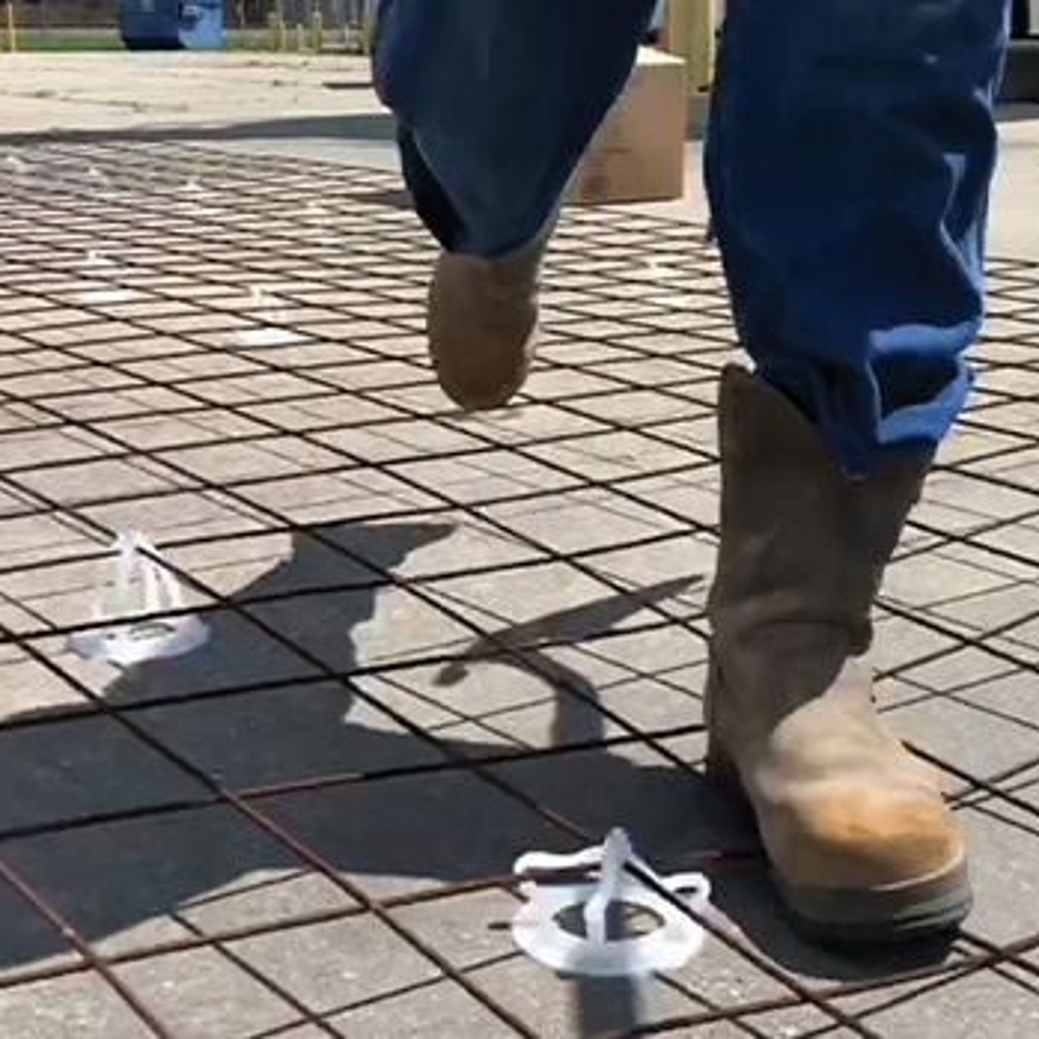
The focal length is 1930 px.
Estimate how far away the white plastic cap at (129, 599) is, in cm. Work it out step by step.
Edges: (144, 537), (85, 660)
Actual span ≈ 9.8 cm
Apparent span = √((144 − 85)² + (660 − 537)²) = 136 px
Depth = focal length × actual span / apparent span = 1930 × 9.8 / 136 = 139.1 cm
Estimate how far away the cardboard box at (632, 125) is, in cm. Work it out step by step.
Edges: (643, 46), (643, 202)
Actual span ≈ 30.0 cm
Apparent span = 202 − 46 = 156 px
Depth = focal length × actual span / apparent span = 1930 × 30.0 / 156 = 371.2 cm
